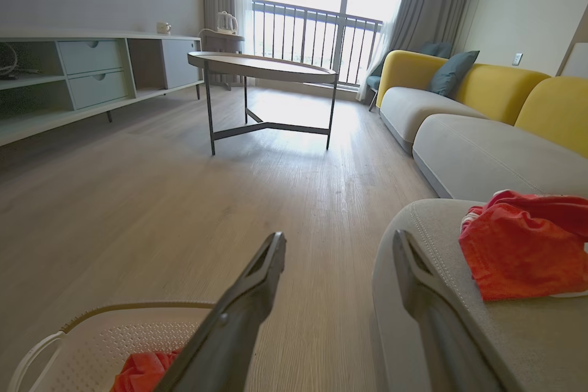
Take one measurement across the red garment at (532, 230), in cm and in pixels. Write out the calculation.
Real size ≈ 11.3 cm
Endpoints: (530, 194), (538, 297)
Apparent size = √((538 − 530)² + (297 − 194)²) = 103 px
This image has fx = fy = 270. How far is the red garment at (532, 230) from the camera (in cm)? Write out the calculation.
Distance from the camera = focal length × real size ÷ apparent size = 270 × 11.3 ÷ 103 = 29.6 cm
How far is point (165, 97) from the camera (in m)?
2.401
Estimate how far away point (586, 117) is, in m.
1.218
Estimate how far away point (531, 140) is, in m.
1.109
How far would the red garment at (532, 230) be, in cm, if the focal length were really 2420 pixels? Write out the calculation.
Distance from the camera = focal length × real size ÷ apparent size = 2420 × 11.3 ÷ 103 = 265.5 cm
